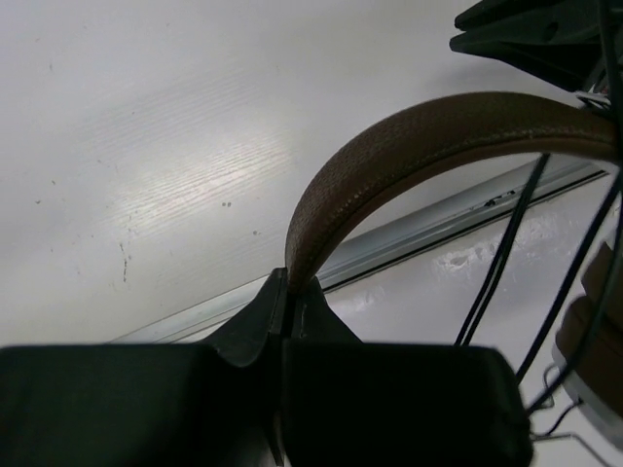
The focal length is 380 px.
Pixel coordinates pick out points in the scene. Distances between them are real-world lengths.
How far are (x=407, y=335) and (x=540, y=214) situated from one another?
189mm

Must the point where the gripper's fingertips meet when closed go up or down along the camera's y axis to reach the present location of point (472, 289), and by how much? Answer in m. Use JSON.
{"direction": "down", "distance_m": 0.039}

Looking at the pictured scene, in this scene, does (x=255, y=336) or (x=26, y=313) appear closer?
(x=255, y=336)

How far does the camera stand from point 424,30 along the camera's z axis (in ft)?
1.210

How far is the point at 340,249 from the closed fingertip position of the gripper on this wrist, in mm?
254

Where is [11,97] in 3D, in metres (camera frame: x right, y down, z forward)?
(-0.290, -0.134, 0.365)

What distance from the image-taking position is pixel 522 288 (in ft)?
1.332

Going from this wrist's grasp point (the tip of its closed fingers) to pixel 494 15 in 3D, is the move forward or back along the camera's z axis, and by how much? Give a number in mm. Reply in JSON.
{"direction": "forward", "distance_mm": 55}

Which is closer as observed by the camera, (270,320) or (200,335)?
(270,320)

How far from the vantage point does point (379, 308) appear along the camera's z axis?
404 millimetres

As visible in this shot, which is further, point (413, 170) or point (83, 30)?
point (83, 30)

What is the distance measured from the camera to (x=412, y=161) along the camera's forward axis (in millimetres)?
99

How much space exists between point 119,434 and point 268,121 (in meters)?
0.372

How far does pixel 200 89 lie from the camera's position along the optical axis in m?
0.370

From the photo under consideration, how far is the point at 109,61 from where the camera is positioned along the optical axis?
0.363 meters

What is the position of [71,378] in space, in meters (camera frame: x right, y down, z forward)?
(-0.020, 0.012, 0.032)

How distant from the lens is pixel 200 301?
40.3cm

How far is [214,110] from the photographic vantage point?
14.70 inches

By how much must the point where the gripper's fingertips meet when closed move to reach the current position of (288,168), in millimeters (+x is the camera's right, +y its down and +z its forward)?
(-17, -85, 235)

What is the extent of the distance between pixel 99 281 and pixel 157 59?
0.757ft

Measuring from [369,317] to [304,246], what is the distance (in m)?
0.312

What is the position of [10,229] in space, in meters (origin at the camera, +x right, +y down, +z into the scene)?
(-0.306, -0.008, 0.383)

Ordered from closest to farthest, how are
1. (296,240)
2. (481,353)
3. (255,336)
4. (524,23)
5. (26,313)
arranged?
1. (481,353)
2. (255,336)
3. (296,240)
4. (524,23)
5. (26,313)

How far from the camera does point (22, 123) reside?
36.9cm

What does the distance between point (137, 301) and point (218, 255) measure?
99 mm

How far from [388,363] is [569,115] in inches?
3.94

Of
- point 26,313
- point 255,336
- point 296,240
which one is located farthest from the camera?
point 26,313
